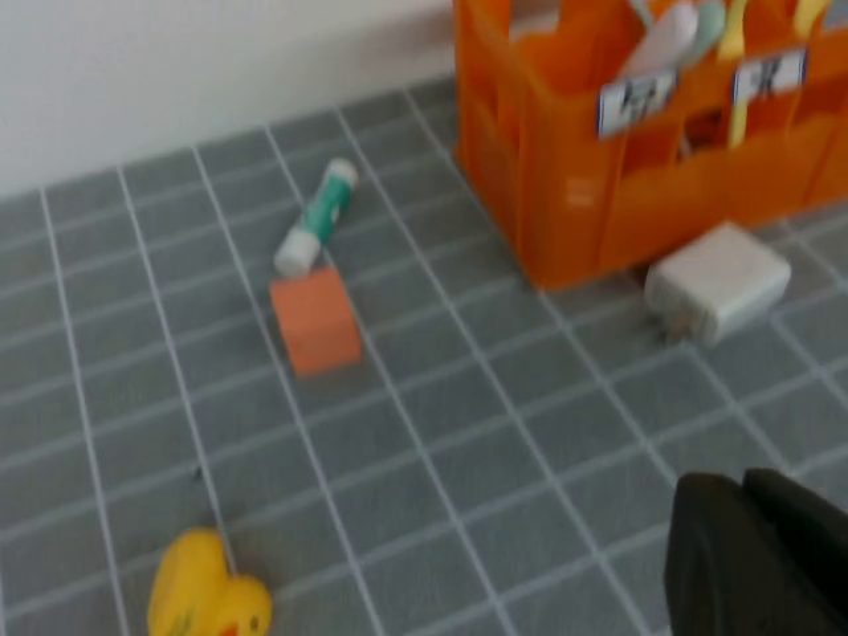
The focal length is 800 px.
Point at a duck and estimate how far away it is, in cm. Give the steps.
Location: (199, 599)
Endpoints: (154, 582), (260, 582)
Size in pixels = 260 - 154 = 106 px
Real size ~ 4.3 cm
Distance from the camera = focal length * real size / size in pixels = 800 * 4.3 / 106 = 32.5 cm
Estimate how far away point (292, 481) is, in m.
0.387
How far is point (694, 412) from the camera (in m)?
0.396
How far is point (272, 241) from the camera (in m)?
0.492
